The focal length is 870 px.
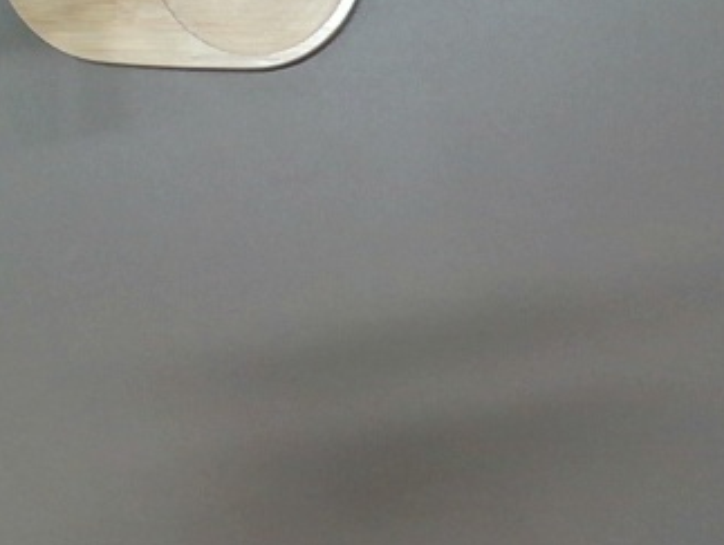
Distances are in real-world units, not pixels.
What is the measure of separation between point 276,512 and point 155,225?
8.06 inches

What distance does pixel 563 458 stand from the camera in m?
0.559

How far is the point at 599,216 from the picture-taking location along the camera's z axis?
0.532 metres

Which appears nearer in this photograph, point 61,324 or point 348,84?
point 348,84

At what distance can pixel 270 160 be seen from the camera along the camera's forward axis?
0.541 metres

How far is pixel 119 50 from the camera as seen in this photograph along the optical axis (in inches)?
20.94

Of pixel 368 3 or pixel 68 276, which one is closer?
pixel 368 3

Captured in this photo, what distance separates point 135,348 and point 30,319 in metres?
0.070

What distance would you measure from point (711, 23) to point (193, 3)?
0.306 meters

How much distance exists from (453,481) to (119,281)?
0.826 feet

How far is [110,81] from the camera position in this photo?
0.541 m

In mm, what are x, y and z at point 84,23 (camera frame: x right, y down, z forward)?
(-165, -147, 530)

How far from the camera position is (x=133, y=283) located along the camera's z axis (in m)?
0.560

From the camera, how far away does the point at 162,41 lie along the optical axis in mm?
529

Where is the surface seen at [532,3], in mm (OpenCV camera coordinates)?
(101, -158, 516)

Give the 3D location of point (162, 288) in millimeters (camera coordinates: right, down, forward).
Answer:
(-127, 11, 558)

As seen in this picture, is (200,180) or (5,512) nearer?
(200,180)

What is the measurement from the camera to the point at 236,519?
580 mm

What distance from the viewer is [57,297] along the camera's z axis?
56.4 centimetres

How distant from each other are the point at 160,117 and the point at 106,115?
0.109ft

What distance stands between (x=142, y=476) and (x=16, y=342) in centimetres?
12.0
